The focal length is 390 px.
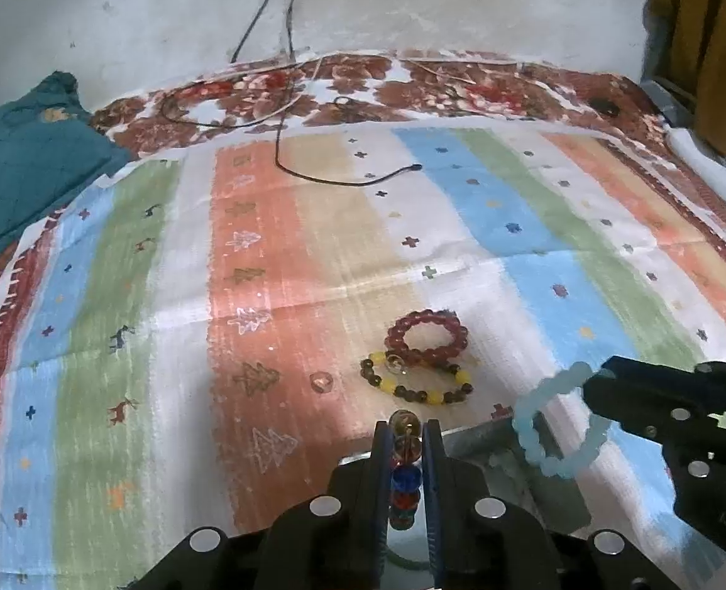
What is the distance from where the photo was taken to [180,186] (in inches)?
21.25

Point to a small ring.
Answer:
[322,381]

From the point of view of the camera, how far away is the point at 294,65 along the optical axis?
2.756 ft

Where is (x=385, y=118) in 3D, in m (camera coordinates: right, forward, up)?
(0.036, 0.724, 0.358)

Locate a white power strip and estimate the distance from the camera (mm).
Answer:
(720, 183), 659 mm

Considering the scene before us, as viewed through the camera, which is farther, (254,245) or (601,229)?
(601,229)

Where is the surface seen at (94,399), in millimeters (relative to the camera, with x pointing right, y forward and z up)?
(-262, 297, -89)

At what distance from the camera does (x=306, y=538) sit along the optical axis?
64mm

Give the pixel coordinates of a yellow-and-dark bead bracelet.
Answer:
[417, 379]

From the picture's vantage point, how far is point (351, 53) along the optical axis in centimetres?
85.8

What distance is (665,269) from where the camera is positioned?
1.465ft

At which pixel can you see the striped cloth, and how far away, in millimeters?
(286, 253), 432 millimeters

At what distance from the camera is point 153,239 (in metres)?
0.455

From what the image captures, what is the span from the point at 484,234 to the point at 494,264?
0.205 ft

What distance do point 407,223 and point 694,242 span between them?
54.6 centimetres

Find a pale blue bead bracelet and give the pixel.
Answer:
[557, 421]

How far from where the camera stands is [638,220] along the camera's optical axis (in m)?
0.531

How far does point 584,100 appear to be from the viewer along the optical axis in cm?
88.1

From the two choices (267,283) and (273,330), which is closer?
(273,330)

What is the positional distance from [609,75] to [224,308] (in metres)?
1.284

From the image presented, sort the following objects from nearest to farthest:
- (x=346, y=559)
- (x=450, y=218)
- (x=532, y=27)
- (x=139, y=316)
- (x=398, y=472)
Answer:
(x=346, y=559), (x=398, y=472), (x=139, y=316), (x=450, y=218), (x=532, y=27)

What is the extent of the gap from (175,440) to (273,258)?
0.736 feet

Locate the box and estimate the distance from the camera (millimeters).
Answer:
(480, 447), 247 millimeters
